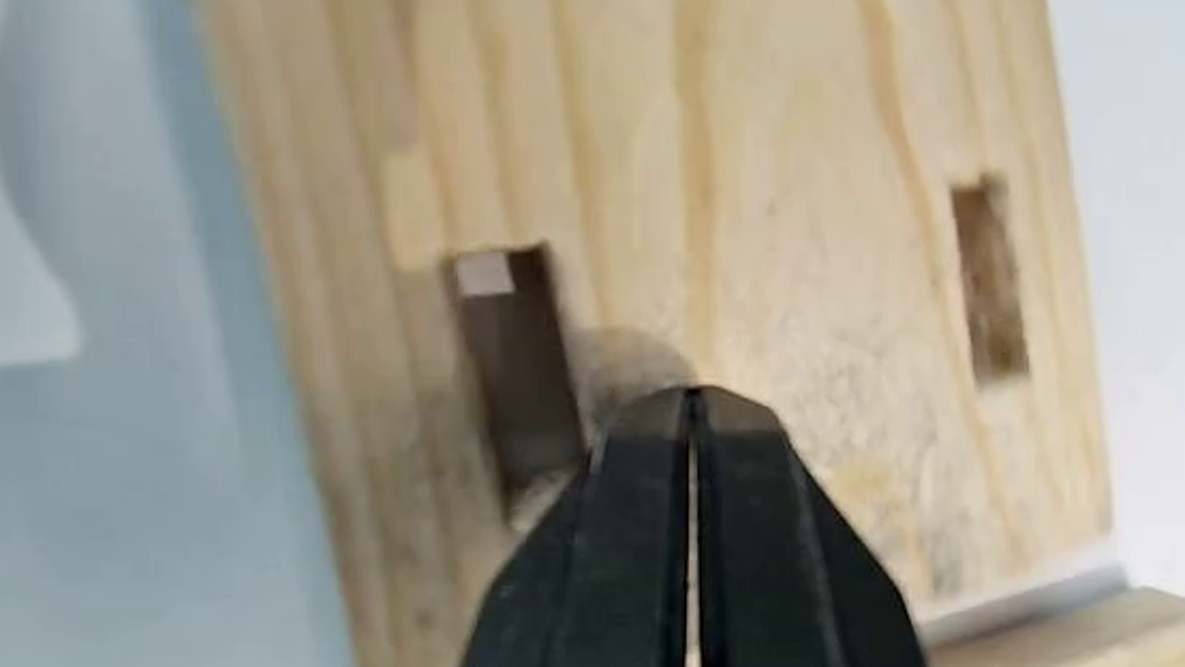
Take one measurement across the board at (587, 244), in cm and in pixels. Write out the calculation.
True size ≈ 13.7 cm
Edge pixels: (281, 322), (1061, 125)
Apparent size = √((1061 - 281)² + (322 - 125)²) = 804 px
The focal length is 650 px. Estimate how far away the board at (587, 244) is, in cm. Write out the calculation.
Depth = focal length × true size / apparent size = 650 × 13.7 / 804 = 11.1 cm
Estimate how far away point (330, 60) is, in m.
0.088
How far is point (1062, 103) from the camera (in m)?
0.124
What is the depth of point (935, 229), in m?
0.116
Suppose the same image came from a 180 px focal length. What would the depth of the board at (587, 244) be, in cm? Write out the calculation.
Depth = focal length × true size / apparent size = 180 × 13.7 / 804 = 3.1 cm
